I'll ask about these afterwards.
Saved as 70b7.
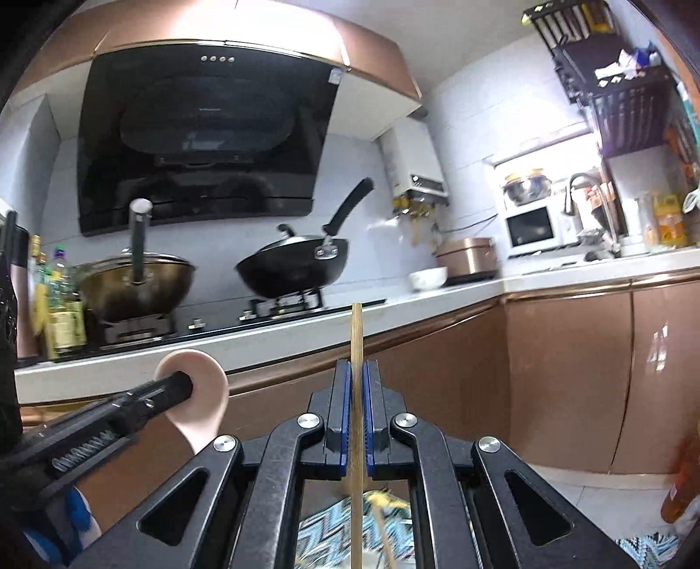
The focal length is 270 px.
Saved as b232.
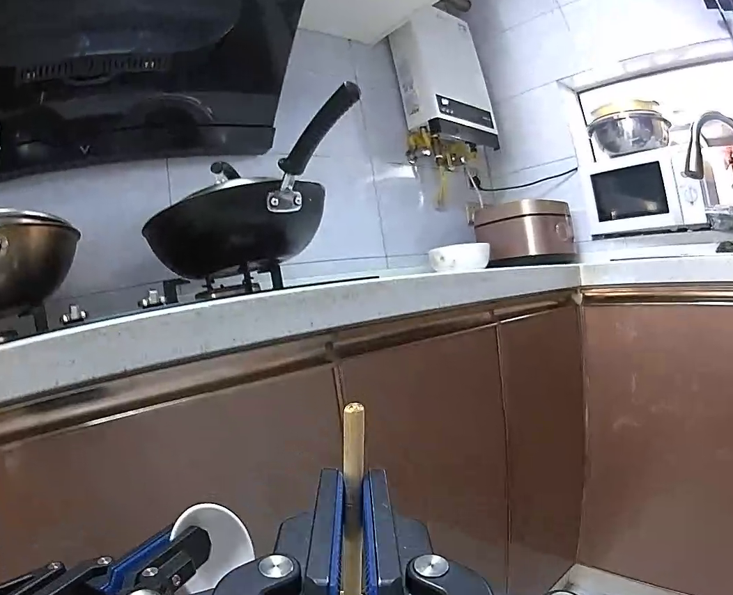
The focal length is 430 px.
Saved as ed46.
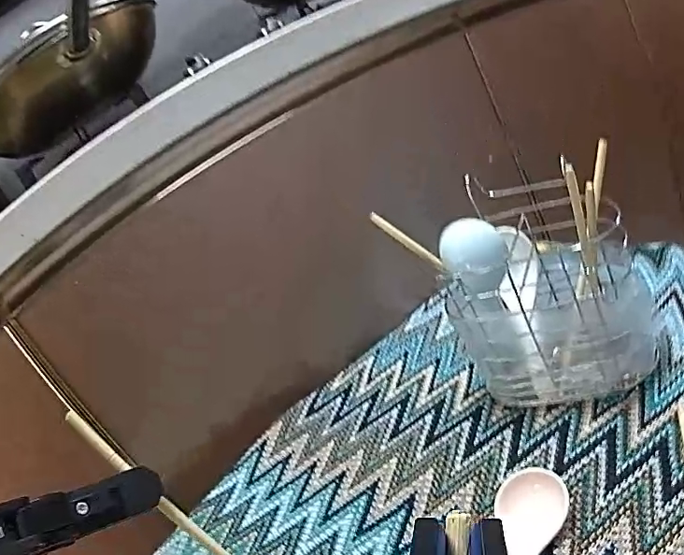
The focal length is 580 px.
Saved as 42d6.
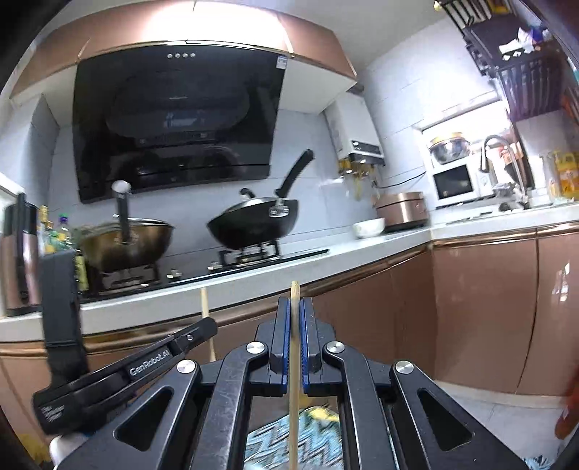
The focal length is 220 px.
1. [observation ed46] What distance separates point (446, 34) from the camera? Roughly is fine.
I'd estimate 61 cm.
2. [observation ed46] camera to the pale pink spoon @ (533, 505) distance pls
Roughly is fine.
Depth: 32 cm.
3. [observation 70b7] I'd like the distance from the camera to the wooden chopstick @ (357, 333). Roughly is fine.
I'd say 13 cm.
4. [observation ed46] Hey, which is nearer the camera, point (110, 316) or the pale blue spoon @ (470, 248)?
The pale blue spoon @ (470, 248) is in front.
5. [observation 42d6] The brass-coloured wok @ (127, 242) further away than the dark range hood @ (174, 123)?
no
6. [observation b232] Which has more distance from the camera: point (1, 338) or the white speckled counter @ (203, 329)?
Farther: point (1, 338)
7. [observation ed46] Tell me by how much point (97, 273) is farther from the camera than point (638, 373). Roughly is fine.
Point (97, 273) sits 14 cm further back.
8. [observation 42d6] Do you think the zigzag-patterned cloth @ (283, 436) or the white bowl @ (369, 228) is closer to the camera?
That would be the zigzag-patterned cloth.
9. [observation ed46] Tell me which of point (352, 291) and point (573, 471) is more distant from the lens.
My answer is point (352, 291).
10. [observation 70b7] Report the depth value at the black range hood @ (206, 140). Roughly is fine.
Roughly 57 cm from the viewpoint.
